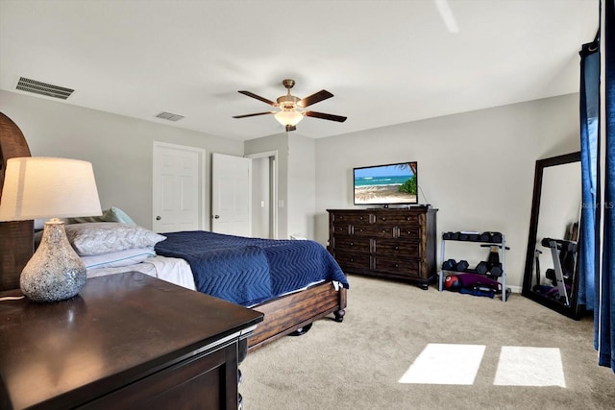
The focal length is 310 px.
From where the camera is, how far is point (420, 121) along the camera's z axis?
4602 mm

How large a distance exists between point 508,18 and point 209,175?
4.38 m

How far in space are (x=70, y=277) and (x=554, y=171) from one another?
14.4 ft

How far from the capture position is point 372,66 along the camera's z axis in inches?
112

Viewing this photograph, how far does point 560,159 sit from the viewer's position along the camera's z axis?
339 cm

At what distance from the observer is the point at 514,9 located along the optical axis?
6.66 ft

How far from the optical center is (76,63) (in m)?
2.74

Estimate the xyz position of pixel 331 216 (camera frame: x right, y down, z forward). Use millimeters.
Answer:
(373, 183, 4898)

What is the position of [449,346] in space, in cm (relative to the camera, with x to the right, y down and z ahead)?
(108, 107, 235)

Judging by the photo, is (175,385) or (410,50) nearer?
(175,385)

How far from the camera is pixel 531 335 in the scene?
2549 millimetres

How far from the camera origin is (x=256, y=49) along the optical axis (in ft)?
8.33

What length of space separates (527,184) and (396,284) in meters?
2.04

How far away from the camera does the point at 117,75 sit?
9.78 feet

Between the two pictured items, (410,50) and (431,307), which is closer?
(410,50)

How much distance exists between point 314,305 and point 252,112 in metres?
2.74

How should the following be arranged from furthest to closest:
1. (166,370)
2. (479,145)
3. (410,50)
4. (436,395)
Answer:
(479,145) > (410,50) > (436,395) > (166,370)

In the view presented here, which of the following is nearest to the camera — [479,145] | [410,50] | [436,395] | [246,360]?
[436,395]

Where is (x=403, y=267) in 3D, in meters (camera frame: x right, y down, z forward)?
(1.29, 0.85, 4.19)

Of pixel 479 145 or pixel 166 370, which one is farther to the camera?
pixel 479 145

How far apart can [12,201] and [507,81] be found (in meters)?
3.95

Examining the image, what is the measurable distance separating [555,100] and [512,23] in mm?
2030

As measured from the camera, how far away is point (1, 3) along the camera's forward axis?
1944 millimetres
